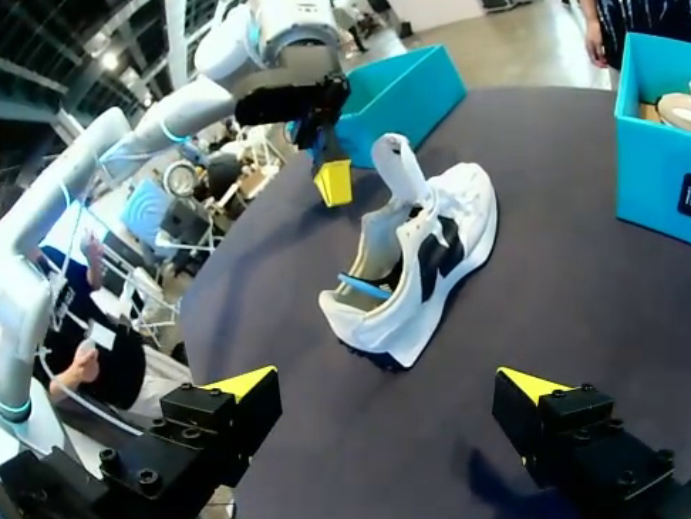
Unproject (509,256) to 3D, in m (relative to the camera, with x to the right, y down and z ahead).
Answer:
(0.193, -0.004, 0.317)

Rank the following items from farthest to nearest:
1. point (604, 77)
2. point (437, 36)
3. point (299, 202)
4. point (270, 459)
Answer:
1. point (437, 36)
2. point (604, 77)
3. point (299, 202)
4. point (270, 459)

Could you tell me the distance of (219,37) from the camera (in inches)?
12.02

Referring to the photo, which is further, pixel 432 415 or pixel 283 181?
pixel 283 181

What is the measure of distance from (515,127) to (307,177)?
561 mm

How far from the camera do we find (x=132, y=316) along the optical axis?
9.809ft

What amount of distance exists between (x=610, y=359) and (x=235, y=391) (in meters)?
0.30

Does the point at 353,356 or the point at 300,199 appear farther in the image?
the point at 300,199

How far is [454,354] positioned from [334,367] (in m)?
0.17

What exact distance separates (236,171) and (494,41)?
333.8cm

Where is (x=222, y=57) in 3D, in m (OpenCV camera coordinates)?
(-0.179, -0.271, 0.316)

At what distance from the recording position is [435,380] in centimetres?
29.2

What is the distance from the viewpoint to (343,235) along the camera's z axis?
548 millimetres

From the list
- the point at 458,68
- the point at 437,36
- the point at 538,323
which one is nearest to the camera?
the point at 538,323

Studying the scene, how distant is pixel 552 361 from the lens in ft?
0.73

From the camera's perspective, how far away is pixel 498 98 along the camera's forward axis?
1.681 feet

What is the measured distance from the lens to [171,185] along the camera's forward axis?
9.374ft

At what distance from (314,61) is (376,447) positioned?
416mm

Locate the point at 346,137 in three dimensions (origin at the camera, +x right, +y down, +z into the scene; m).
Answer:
(-0.004, -0.248, 0.574)

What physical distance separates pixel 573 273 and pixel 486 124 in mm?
363

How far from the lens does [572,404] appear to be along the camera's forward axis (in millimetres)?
58

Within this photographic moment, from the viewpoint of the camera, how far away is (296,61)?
0.827 ft

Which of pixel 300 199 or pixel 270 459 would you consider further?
pixel 300 199
